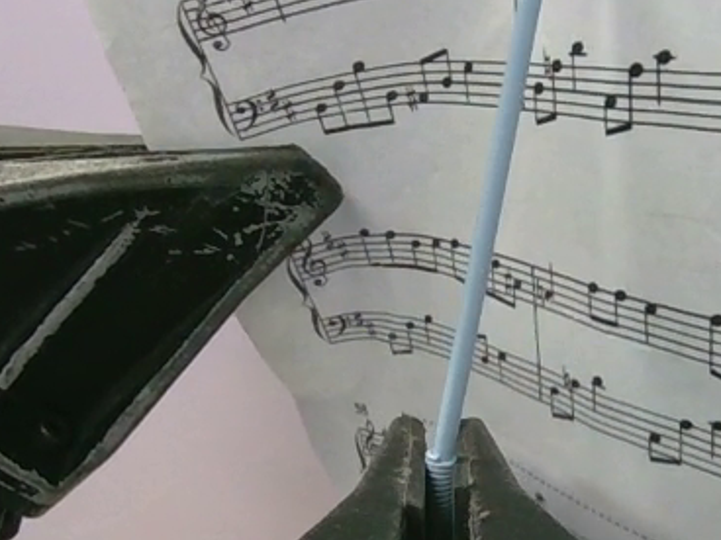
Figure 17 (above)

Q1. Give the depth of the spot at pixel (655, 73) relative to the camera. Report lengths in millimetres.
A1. 103

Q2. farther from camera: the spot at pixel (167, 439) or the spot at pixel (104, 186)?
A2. spot at pixel (167, 439)

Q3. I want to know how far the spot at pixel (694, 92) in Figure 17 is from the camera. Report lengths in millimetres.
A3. 100

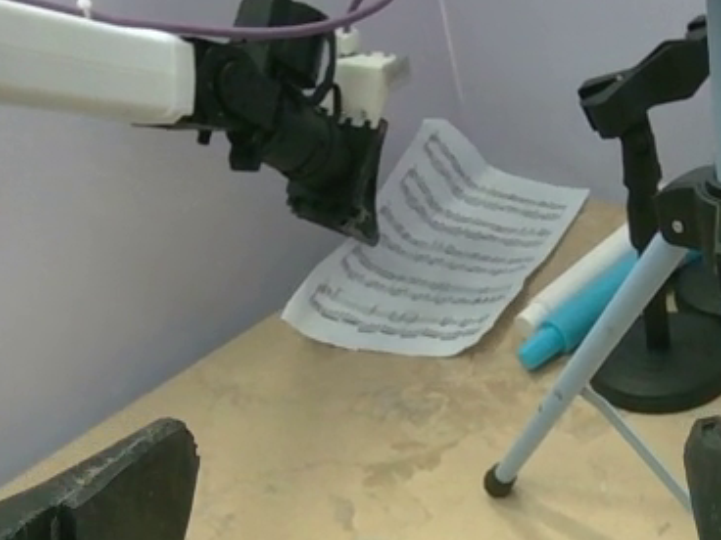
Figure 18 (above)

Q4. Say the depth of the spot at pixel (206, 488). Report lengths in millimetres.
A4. 654

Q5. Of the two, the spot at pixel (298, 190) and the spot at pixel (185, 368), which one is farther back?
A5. spot at pixel (185, 368)

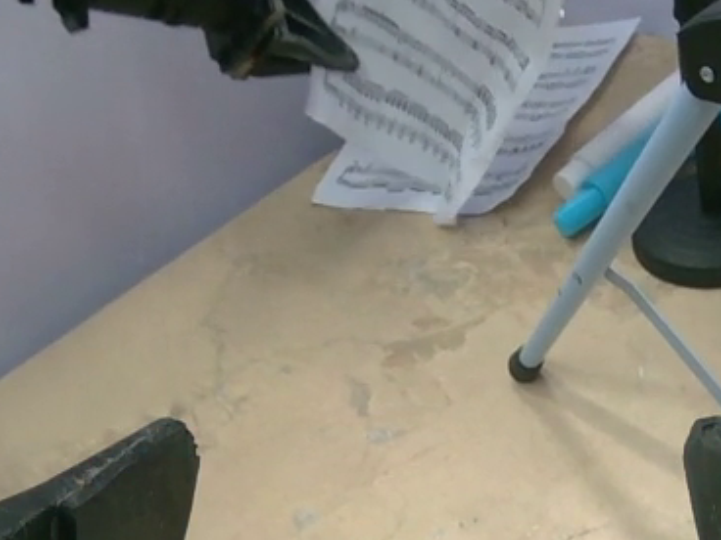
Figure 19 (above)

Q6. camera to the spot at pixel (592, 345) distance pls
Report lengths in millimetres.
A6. 510

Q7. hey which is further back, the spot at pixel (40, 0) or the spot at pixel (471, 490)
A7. spot at pixel (40, 0)

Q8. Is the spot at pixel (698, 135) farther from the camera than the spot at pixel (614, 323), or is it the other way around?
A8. spot at pixel (614, 323)

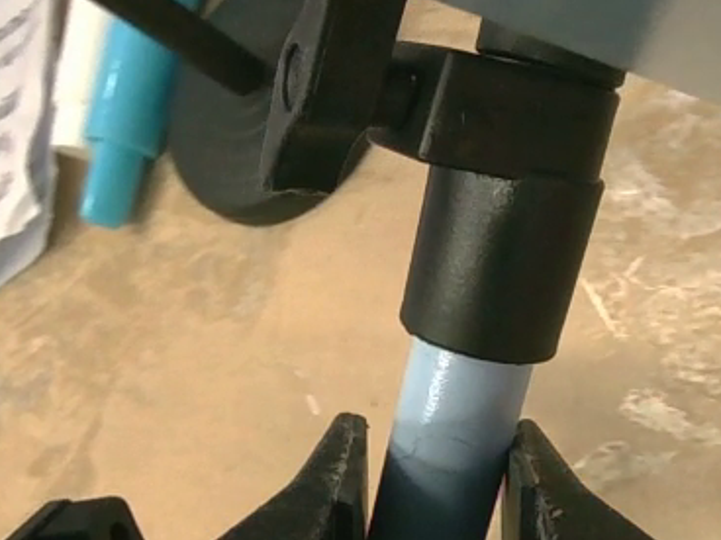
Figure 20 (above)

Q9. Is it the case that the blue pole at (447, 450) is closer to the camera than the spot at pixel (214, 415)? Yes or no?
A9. yes

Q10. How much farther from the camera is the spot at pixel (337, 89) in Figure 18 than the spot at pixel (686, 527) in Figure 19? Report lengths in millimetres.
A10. 365

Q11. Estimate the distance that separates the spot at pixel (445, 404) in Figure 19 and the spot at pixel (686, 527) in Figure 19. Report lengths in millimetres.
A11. 169

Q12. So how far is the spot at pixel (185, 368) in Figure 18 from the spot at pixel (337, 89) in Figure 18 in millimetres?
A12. 318

